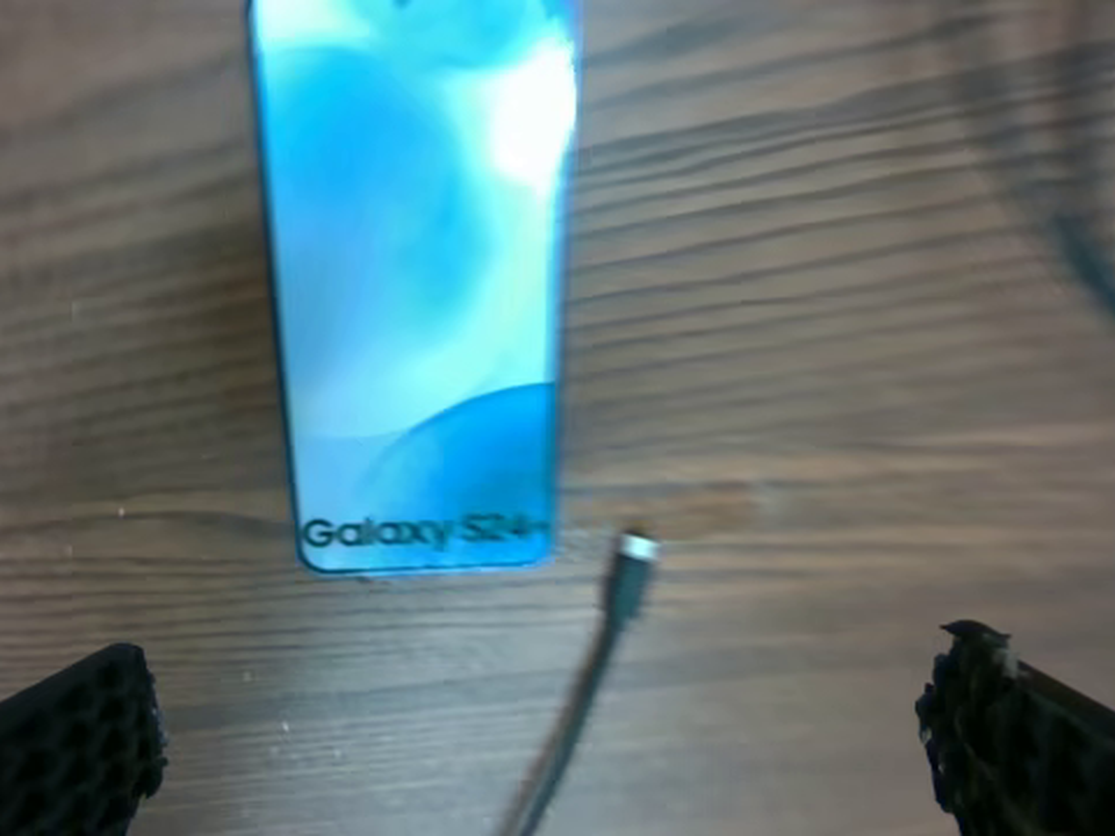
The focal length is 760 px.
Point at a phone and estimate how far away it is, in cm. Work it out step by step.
Position in the image: (416, 91)
Endpoints: (272, 286), (560, 286)
Size in pixels = 560 − 272 = 288 px
True size ≈ 7.5 cm
Distance = focal length × true size / size in pixels = 760 × 7.5 / 288 = 19.8 cm
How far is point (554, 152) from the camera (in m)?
0.190
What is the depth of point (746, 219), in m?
0.209
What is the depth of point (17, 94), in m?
0.180
